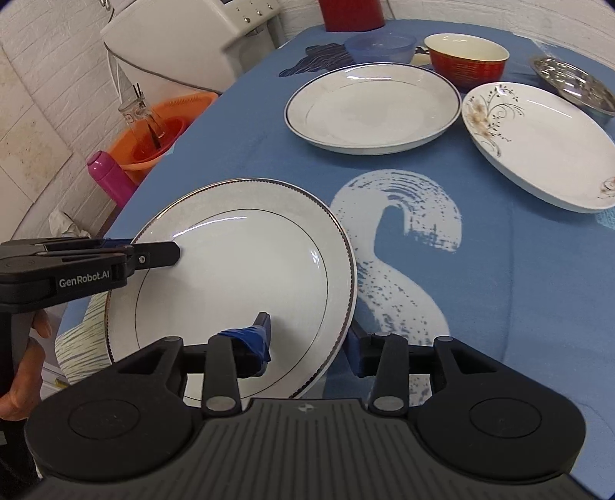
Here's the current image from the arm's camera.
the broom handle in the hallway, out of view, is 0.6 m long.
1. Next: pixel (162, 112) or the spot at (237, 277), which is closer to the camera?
The spot at (237, 277).
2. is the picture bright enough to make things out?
yeah, it's well lit and the things on the table are easy to see.
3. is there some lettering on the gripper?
yes, there's white lettering on its left side.
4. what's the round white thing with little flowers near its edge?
it's a plate with a floral design.
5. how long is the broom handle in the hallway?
0.6 m
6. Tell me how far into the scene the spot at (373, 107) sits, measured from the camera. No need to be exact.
27 cm.
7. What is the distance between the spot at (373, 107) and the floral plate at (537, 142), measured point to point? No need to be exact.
18 cm.
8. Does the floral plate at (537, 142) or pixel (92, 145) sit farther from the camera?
Pixel (92, 145).
